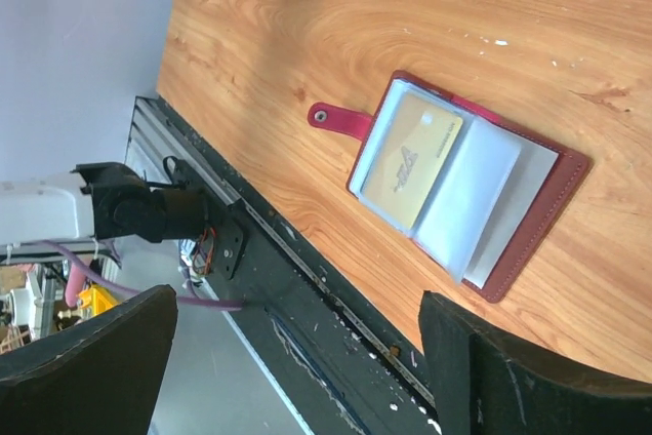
- Report the longest visible dimension of the gold card near column 421, row 133.
A: 84mm
B: 151mm
C: 26mm
D: 47mm
- A: 84mm
- Would a 200mm slot accommodate the card holder near column 527, row 194 widthwise?
A: Yes
B: No
- A: Yes
- What's the camera's distance to the card holder near column 527, row 194?
A: 173mm
B: 260mm
- B: 260mm
- distance the gold card near column 421, row 133 and the card holder near column 527, row 194
A: 86mm
B: 55mm
- A: 86mm
- Give me the depth of the gold card near column 421, row 133.
A: 143mm
B: 674mm
C: 311mm
- C: 311mm
